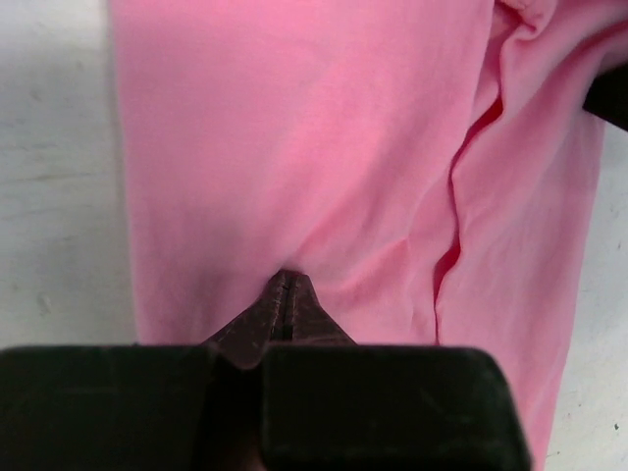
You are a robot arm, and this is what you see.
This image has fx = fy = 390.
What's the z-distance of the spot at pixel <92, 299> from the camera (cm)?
12.9 cm
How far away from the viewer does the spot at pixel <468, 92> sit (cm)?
14.5 cm
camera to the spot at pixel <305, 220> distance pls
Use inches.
5.6 in
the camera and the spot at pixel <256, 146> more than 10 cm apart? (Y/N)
Y
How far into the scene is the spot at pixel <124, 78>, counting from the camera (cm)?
11.2 cm
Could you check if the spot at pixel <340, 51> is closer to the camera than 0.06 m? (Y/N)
N
